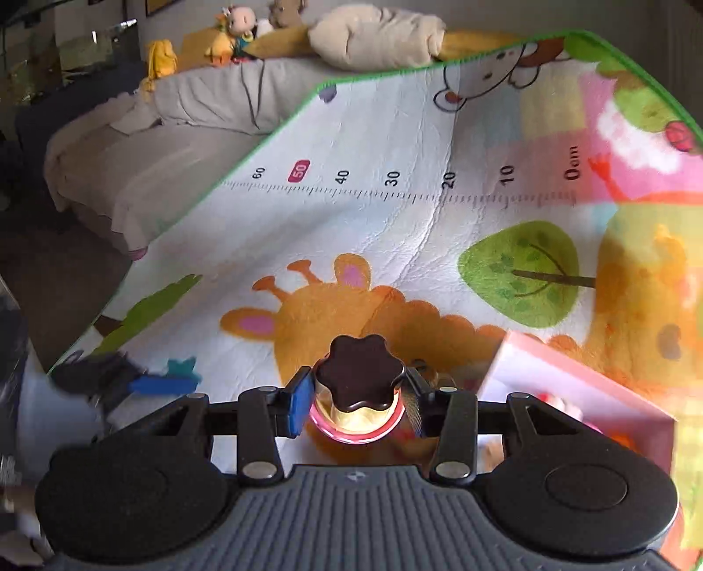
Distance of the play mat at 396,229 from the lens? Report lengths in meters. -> Estimated at 0.463 meters.
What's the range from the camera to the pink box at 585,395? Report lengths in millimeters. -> 221 millimeters, roughly.
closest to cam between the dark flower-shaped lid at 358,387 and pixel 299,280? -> It looks like the dark flower-shaped lid at 358,387 is nearer.
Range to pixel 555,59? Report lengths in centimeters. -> Close to 30.9 centimeters.
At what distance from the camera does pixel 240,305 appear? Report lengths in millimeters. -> About 338 millimeters.
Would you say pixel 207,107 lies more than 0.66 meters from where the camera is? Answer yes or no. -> yes
